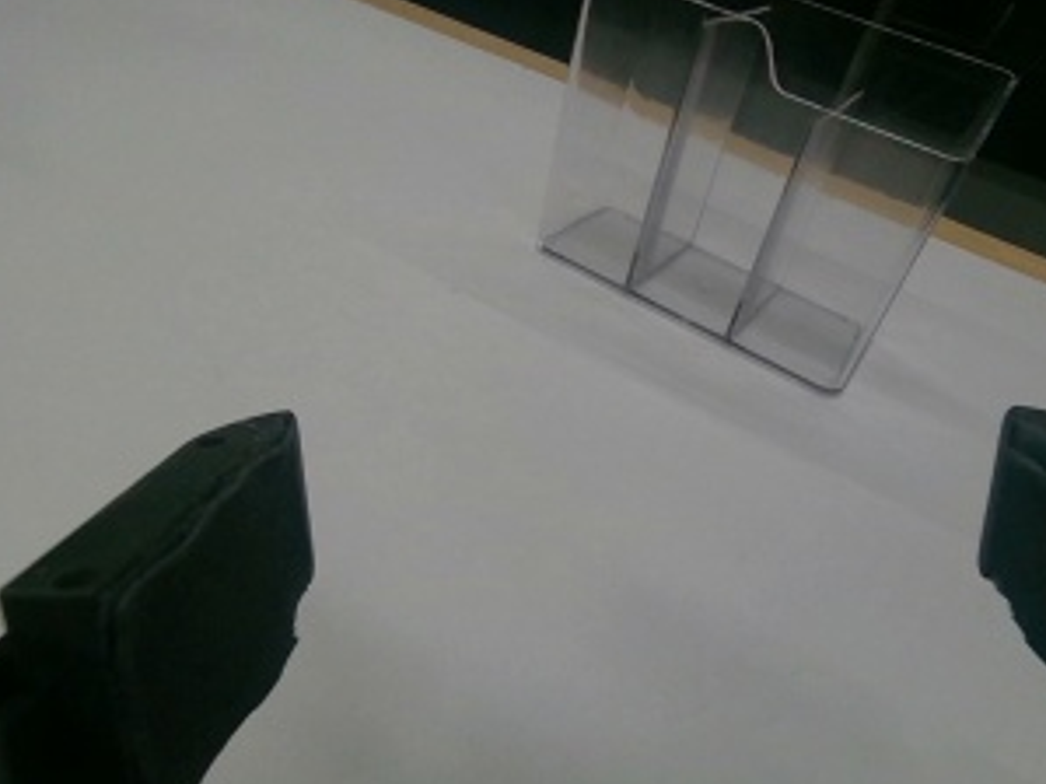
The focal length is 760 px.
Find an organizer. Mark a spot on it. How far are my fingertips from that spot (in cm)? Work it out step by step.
Where the fingertips would meet: pixel (638, 450), depth ≈ 11.2 cm
Organizer: pixel (774, 127), depth ≈ 22.3 cm
Forward = object depth − fingertip depth = 22.3 − 11.2 = 11.1 cm
Right of the fingertips ≈ 4.9 cm
Down from the fingertips ≈ -8.7 cm
Distance = √(forward² + right² + down²) = √(11.1² + 4.9² + (-8.7)²) = 14.9 cm
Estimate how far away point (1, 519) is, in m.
0.16
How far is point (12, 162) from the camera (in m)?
0.27
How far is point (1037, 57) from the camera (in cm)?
151.0
